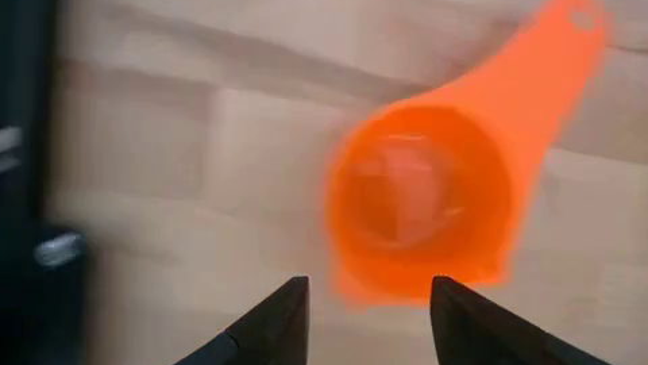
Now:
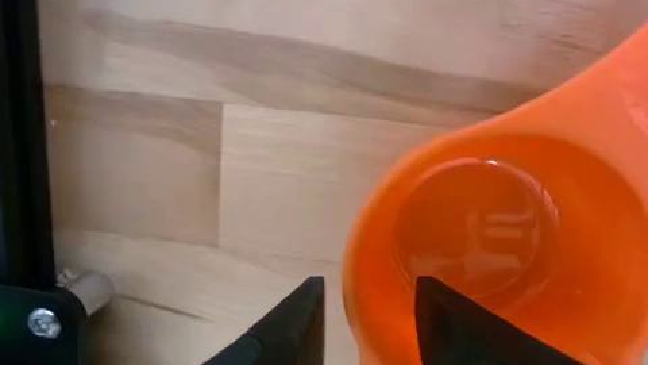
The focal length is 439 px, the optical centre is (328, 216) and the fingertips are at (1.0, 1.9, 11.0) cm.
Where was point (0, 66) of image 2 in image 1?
[40, 38]
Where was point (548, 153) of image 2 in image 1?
[448, 125]
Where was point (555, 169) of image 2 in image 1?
[455, 140]
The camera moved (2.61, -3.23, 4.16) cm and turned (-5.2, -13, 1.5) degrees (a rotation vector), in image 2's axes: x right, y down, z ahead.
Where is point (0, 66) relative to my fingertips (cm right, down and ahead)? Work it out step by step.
Match in image 1: (40, 38)
Lens distortion: small
Without the rotation = (40, 38) rotated by (5.2, 13, -1.5) degrees = (154, 19)
Parallax in x = 154 − 0 = 154 px
Pixels from centre = 154 − 328 = -174 px
Depth = (focal length × move right − pixels from centre × move ahead) / parallax = (439 × 2.61 − (-174) × 4.16) / 154 = (1145.79 − (-723.84)) / 154 = 1869.63 / 154 = 12.1 cm
Right of the camera ≈ -9.2 cm
Down from the camera ≈ -4.2 cm
From the fingertips = (right, down, depth) − fingertips = (-9.2, -4.2, 12.1) − (1.0, 1.9, 11.0) = (-10.2, -6.1, 1.1) cm
Between the fingers? no
